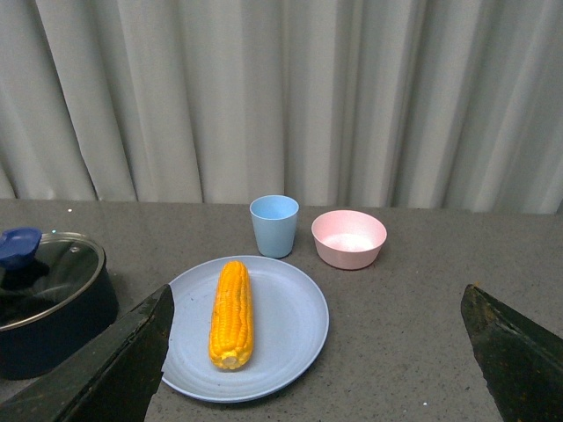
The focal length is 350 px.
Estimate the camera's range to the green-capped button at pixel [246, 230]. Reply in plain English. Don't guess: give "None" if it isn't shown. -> None
What depth would a depth sensor at the camera report for pixel [311, 149]? Reply in plain English. -> Relative to the camera, pixel [311, 149] sits at a depth of 684 mm.
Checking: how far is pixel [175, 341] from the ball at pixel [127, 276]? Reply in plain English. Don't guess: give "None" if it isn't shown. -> None
In terms of depth, which comes first from the camera: the corn at pixel [230, 311] or pixel [331, 145]? Reply in plain English. Don't guess: give "None" if it isn't shown. -> When the corn at pixel [230, 311] and pixel [331, 145] are compared by distance to the camera, the closer is the corn at pixel [230, 311].
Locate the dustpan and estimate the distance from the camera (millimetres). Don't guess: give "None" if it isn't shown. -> None
If I'm looking through this camera, how far away is pixel [97, 149]? Reply in plain English. -> Looking through the camera, pixel [97, 149] is about 675 mm away.
